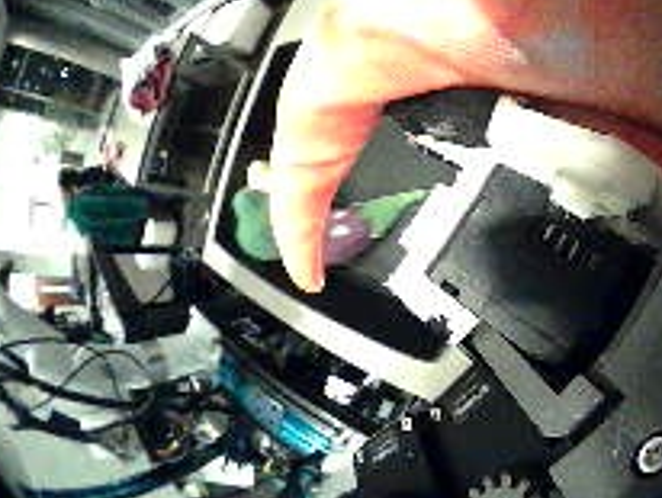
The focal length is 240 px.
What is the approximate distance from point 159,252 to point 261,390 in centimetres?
124.6

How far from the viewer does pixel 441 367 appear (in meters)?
0.357

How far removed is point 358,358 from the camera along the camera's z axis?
1.432 ft

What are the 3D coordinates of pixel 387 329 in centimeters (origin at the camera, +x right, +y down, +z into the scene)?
(6.7, 10.1, 29.1)

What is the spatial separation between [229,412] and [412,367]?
46.7 centimetres

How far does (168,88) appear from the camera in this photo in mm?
1055

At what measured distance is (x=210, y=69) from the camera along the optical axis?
202.1 centimetres

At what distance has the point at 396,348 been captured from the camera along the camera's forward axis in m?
0.253

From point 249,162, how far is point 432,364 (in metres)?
0.472

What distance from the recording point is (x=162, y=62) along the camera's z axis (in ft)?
3.299

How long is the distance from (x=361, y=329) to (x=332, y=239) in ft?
0.434

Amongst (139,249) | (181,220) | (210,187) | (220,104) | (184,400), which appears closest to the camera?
(184,400)

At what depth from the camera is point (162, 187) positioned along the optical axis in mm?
1289

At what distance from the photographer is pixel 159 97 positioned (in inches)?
41.92

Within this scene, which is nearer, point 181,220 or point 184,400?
point 184,400

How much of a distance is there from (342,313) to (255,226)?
0.168 m

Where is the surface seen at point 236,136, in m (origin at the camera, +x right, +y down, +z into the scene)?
(-0.268, -0.299, 0.602)

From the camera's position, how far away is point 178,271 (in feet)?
4.757

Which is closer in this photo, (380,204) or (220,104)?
(380,204)

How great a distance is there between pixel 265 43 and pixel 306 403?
7.676 ft

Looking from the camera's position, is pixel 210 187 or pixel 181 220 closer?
pixel 210 187

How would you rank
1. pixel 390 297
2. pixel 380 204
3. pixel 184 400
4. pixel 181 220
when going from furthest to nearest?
1. pixel 181 220
2. pixel 184 400
3. pixel 390 297
4. pixel 380 204

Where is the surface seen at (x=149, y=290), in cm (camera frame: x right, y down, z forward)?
(-201.8, 52.0, 236.8)
